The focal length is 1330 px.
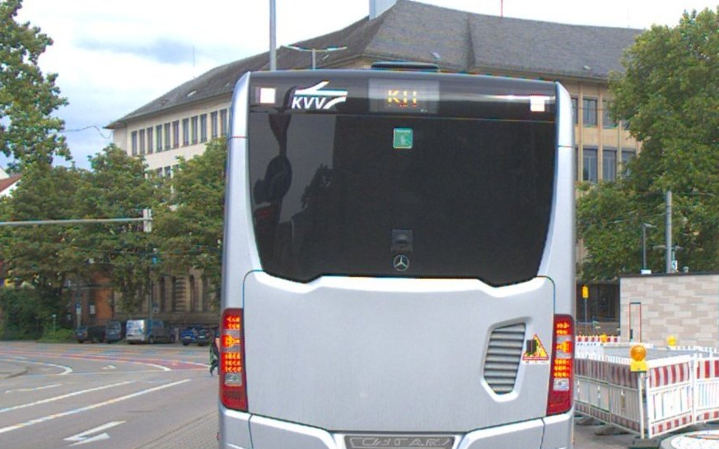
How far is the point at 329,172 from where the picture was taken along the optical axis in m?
9.22

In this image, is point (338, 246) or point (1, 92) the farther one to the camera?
point (1, 92)

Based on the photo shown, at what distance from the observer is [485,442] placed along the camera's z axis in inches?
356

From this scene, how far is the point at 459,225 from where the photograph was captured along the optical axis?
9.16 metres

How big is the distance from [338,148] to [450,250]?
102 cm

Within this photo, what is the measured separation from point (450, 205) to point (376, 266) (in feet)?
2.10

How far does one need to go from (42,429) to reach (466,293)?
1444 centimetres

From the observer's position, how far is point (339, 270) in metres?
9.17

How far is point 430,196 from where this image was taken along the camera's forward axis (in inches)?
361

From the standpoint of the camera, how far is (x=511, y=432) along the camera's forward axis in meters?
9.06

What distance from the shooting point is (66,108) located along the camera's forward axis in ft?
183

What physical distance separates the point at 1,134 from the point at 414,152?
45805 mm

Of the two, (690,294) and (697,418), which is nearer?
(697,418)

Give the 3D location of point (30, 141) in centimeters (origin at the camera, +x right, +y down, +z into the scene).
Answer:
(-1281, -307, 5403)

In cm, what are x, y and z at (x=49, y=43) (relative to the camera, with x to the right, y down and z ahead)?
(-1292, -722, 5816)

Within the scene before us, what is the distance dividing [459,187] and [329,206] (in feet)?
2.96

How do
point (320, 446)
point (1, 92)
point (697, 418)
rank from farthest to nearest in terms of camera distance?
point (1, 92) → point (697, 418) → point (320, 446)

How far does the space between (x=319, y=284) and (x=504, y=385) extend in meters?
1.43

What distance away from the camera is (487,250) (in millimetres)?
9138

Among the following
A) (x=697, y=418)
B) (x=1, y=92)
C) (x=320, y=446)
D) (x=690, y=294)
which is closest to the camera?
(x=320, y=446)

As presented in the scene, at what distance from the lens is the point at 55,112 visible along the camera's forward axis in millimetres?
56982

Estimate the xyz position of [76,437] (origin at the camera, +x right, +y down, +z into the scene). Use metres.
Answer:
(-4.13, 2.98, 19.83)
